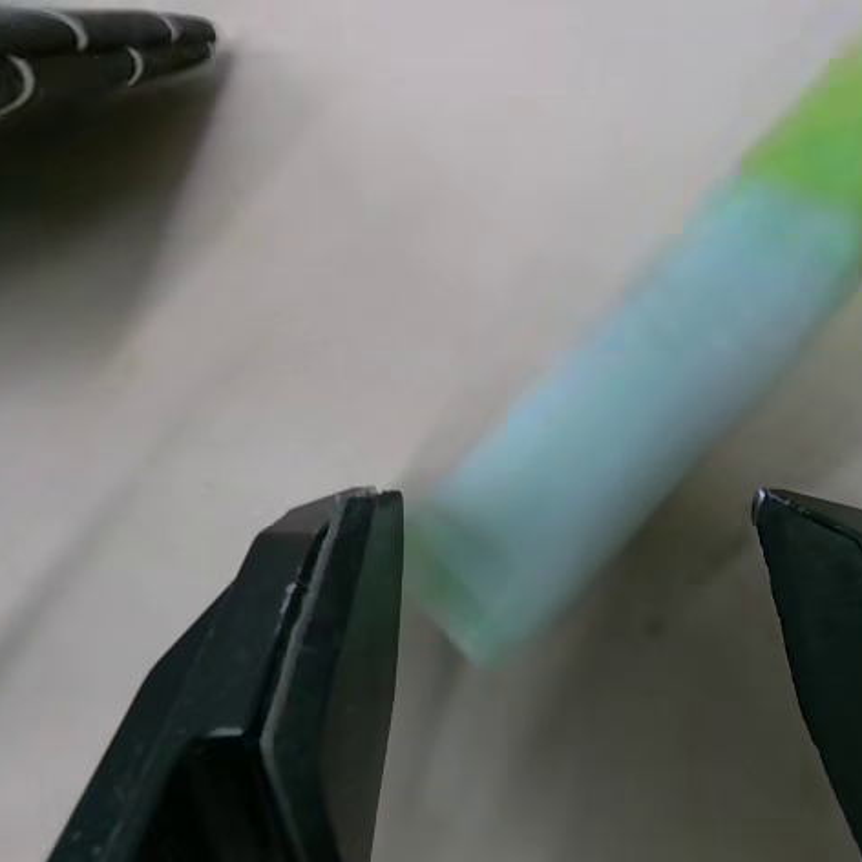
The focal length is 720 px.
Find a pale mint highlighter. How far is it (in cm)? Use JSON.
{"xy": [514, 530], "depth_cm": 8.9}
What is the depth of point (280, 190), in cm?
12.8
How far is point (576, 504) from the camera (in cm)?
8.9
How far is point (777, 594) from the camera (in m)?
0.09
